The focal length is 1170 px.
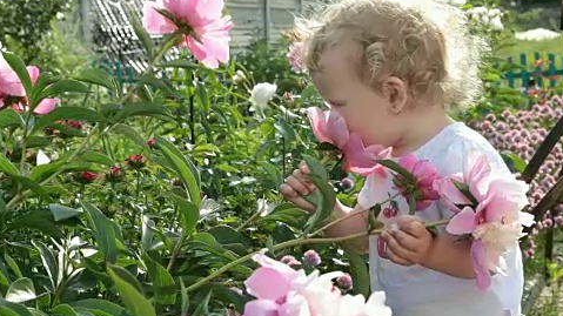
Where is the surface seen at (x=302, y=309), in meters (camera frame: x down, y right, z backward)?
(0.13, 0.02, -1.01)

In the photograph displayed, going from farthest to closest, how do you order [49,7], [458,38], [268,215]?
[49,7] > [458,38] > [268,215]

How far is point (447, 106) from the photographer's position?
86.9 inches

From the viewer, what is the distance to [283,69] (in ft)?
35.3

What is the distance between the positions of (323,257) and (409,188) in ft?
2.54

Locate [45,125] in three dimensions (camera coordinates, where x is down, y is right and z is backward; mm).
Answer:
(-53, -380, -1877)

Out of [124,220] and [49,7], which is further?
[49,7]

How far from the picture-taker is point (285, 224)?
2.08 meters

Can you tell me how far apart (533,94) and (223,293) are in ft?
22.6

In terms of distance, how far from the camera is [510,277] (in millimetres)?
2113

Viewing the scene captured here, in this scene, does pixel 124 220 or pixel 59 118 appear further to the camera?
pixel 124 220

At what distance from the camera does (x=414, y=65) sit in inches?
80.1

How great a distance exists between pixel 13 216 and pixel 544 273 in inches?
141

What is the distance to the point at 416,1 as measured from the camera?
83.3 inches

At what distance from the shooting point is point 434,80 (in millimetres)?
2069

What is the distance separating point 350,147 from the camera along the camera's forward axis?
178cm

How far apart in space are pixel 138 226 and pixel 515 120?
3648mm

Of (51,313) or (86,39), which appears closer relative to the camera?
(51,313)

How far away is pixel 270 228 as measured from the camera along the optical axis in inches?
88.8

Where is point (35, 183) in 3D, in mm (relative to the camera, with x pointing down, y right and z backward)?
(39, -366, -1738)

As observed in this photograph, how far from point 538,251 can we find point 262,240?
128 inches

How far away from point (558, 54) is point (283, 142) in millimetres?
16462

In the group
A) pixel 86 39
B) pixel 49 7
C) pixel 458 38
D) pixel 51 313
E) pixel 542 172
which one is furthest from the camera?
pixel 86 39
